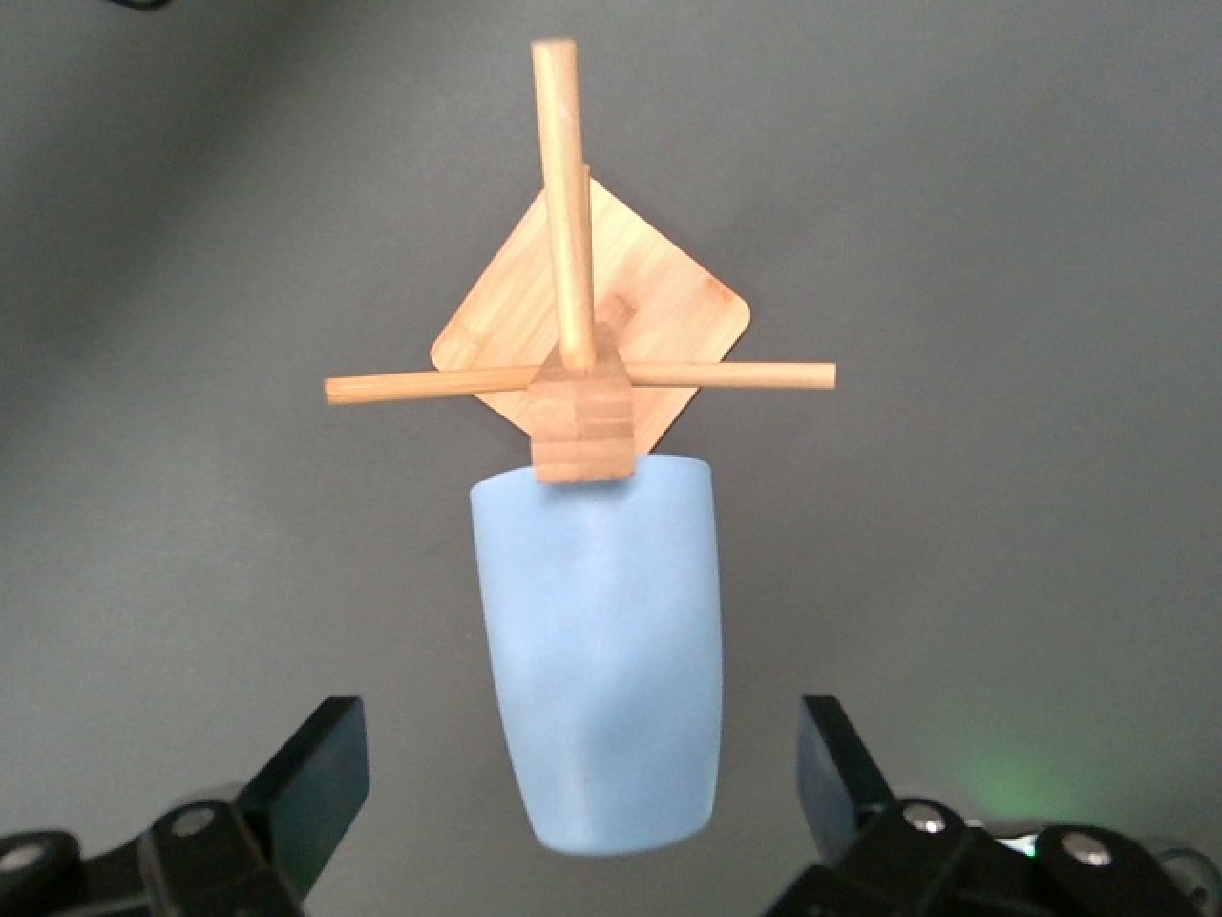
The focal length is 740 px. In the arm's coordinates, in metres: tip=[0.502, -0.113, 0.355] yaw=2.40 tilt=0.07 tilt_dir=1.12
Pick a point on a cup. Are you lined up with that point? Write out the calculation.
Cup: pixel (600, 648)
Going straight down, the gripper lands at: (572, 653)
Error right in the image ~ 0.008 m
Error up in the image ~ 0.002 m
Image right, in the arm's axes = (cos(yaw), sin(yaw)) = (cos(2.40), sin(2.40)) = (-0.737, 0.675)
Image up, in the arm's axes = (-sin(yaw), cos(yaw)) = (-0.675, -0.737)
Move = error right * image right + error up * image up = 0.008 * (-0.737, 0.675) + 0.002 * (-0.675, -0.737) = (-0.007, 0.004) m
Target = tip + move = (0.502, -0.113) + (-0.007, 0.004) = (0.495, -0.109) m
Length of the move = sqrt((-0.007)**2 + 0.004**2) = 0.008 m
Lined up (within 0.02 m)? 0.008 < 0.02, so yes
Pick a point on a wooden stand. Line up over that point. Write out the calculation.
Wooden stand: pixel (648, 287)
Going straight down, the gripper lands at: (572, 653)
Error right in the image ~ 0.045 m
Error up in the image ~ 0.113 m
Image right, in the arm's axes = (cos(yaw), sin(yaw)) = (cos(2.40), sin(2.40)) = (-0.737, 0.675)
Image up, in the arm's axes = (-sin(yaw), cos(yaw)) = (-0.675, -0.737)
Move = error right * image right + error up * image up = 0.045 * (-0.737, 0.675) + 0.113 * (-0.675, -0.737) = (-0.109, -0.053) m
Target = tip + move = (0.502, -0.113) + (-0.109, -0.053) = (0.393, -0.166) m
Length of the move = sqrt((-0.109)**2 + (-0.053)**2) = 0.121 m
Lined up to begin with (within 0.02 m)? 0.121 >= 0.02, so no
